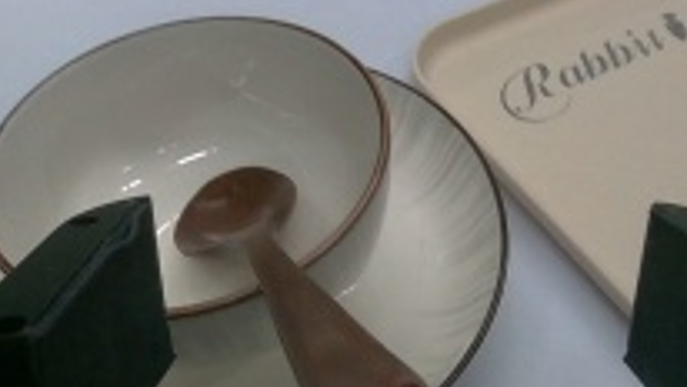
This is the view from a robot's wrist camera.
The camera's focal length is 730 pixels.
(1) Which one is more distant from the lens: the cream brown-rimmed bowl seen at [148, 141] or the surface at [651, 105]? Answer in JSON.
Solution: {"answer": "surface at [651, 105]"}
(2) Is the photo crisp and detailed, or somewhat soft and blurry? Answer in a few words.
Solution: Somewhat soft and blurry
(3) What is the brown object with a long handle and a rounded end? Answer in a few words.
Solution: A spoon
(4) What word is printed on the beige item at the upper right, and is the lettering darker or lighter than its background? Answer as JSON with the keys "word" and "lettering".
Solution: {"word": "Rabbit", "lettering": "darker"}
